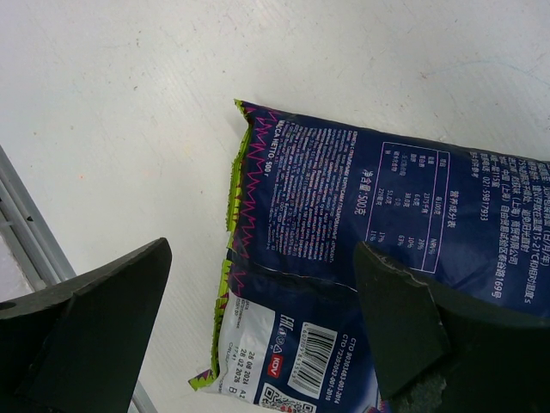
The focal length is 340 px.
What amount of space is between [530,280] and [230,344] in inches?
6.06

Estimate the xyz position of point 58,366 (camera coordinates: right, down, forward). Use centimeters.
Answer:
(-4.7, 3.4, 7.3)

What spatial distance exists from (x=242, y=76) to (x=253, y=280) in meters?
0.139

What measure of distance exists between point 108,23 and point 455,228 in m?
0.279

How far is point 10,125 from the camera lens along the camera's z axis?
284 millimetres

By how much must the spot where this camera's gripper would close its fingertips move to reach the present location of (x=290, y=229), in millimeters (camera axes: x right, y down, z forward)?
(15, -7, 31)

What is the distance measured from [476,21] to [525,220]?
0.124 m

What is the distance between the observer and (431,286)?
0.094 m

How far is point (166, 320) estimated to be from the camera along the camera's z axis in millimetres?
258

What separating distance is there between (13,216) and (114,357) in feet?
0.887

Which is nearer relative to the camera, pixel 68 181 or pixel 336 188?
pixel 336 188

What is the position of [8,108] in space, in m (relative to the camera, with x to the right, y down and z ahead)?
(-0.228, -0.088, 0.284)

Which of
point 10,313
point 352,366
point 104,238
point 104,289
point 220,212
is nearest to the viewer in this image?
point 10,313

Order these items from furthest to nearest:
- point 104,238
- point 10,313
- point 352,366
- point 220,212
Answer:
point 104,238 → point 220,212 → point 352,366 → point 10,313

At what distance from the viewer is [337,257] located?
0.171m

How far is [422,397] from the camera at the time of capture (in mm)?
83

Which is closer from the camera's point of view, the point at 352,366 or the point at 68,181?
the point at 352,366

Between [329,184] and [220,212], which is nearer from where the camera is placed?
[329,184]

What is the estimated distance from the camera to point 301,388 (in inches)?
7.05

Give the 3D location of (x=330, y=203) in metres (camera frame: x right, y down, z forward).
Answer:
(0.028, -0.004, 0.174)

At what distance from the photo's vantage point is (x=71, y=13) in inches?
10.33

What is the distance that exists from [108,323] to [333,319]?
114mm

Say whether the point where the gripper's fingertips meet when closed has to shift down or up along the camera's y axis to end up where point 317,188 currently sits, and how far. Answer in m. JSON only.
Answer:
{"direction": "up", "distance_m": 0.029}

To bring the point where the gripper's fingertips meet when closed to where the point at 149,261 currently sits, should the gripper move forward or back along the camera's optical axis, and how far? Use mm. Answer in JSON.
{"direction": "back", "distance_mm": 25}

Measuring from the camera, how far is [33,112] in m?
0.277

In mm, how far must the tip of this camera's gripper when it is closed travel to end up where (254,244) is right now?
42

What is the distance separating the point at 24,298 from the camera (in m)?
0.078
